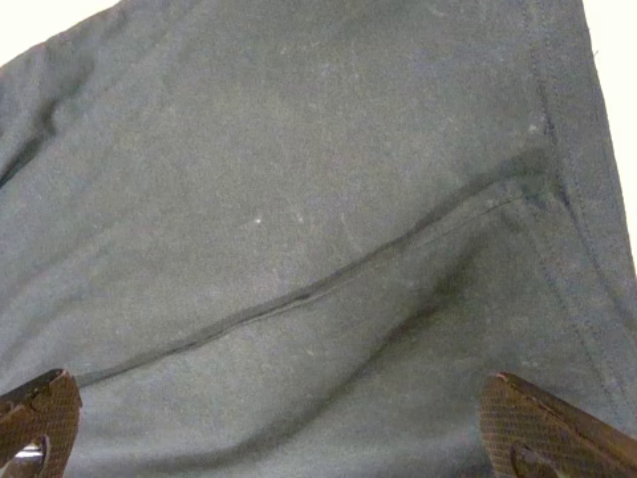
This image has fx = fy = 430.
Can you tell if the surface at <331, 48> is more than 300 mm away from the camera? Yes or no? No.
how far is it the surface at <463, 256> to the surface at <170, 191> Approximately 167 mm.
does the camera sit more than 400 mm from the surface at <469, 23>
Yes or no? No.
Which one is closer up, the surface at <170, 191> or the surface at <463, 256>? The surface at <463, 256>.
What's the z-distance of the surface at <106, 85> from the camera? Approximately 256 mm.
